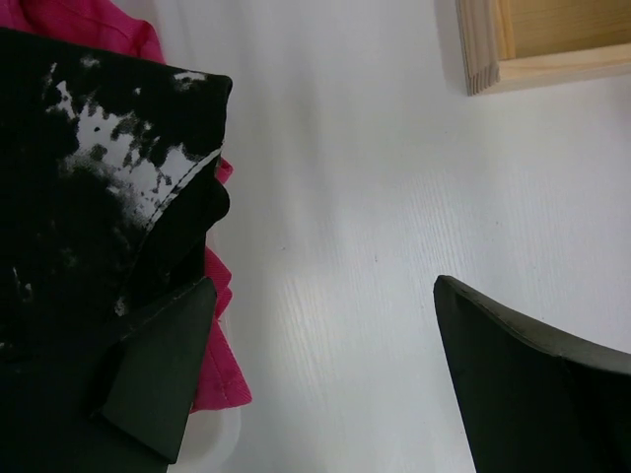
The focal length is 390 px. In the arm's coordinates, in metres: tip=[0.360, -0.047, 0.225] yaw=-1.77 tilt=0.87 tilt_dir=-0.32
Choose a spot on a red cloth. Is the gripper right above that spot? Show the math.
Red cloth: pixel (95, 24)
Where the gripper would land: (295, 255)
Offset right in the image ≈ -0.129 m
Offset up in the image ≈ 0.152 m
Image right, in the arm's axes = (cos(yaw), sin(yaw)) = (cos(-1.77), sin(-1.77)) = (-0.198, -0.980)
Image up, in the arm's axes = (-sin(yaw), cos(yaw)) = (0.980, -0.198)
Move = offset right × image right + offset up × image up = -0.129 × (-0.198, -0.980) + 0.152 × (0.980, -0.198) = (0.175, 0.096) m
Goal = tip + move = (0.360, -0.047) + (0.175, 0.096) = (0.535, 0.049) m
Distance to move = √(0.175² + 0.096²) = 0.200 m
Lined up (within 0.02 m)? 0.200 ≥ 0.02, so no
